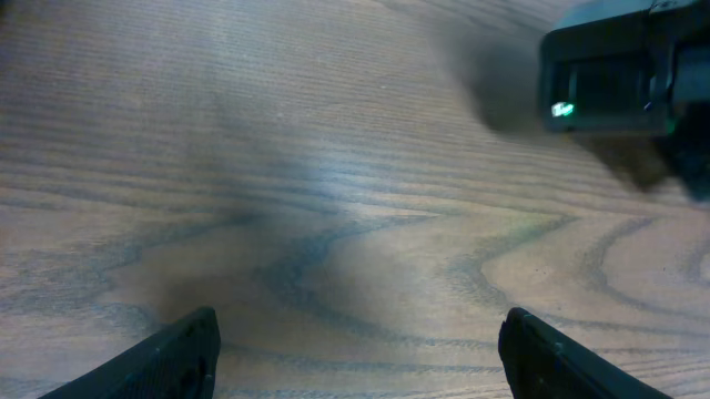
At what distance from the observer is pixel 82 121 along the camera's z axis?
18.6 centimetres

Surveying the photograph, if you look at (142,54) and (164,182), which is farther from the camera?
(142,54)

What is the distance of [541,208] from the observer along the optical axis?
25.5 centimetres

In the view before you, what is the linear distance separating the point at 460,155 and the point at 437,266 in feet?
0.276

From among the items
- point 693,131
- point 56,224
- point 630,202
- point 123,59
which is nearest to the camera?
point 56,224

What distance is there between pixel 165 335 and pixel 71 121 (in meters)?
0.167

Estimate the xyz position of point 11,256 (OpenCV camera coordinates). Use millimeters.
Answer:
(-151, 25, 156)

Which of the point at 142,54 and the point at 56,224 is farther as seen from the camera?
the point at 142,54

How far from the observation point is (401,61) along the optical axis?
27.1 centimetres

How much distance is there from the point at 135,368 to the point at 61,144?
16.8 cm

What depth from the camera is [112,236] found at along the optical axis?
0.558 feet

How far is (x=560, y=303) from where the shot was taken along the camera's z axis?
0.752 ft

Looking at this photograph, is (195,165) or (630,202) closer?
(195,165)

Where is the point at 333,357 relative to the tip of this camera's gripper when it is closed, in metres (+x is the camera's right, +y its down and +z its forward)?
(-0.011, 0.044, 0.083)

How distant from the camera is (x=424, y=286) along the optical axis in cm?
20.7

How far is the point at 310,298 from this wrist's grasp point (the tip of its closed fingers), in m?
0.095

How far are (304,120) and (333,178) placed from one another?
43mm

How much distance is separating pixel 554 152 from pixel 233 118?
23.8cm

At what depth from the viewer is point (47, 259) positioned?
159 millimetres

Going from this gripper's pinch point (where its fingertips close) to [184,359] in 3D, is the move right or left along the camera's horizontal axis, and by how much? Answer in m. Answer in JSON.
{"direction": "left", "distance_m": 0.039}

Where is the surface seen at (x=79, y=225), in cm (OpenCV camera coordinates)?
(-13.1, 1.2, 16.8)

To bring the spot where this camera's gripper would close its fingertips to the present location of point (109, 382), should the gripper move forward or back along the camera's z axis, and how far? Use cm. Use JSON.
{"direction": "back", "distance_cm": 3.6}

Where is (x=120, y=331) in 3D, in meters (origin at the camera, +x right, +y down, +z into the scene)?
(-0.105, 0.058, 0.157)

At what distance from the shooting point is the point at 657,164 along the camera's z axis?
31.4 cm

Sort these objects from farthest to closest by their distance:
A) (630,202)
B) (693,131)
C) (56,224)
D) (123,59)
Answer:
(630,202) > (693,131) > (123,59) > (56,224)

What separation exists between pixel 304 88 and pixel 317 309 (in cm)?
14.0

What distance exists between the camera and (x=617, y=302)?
0.243 meters
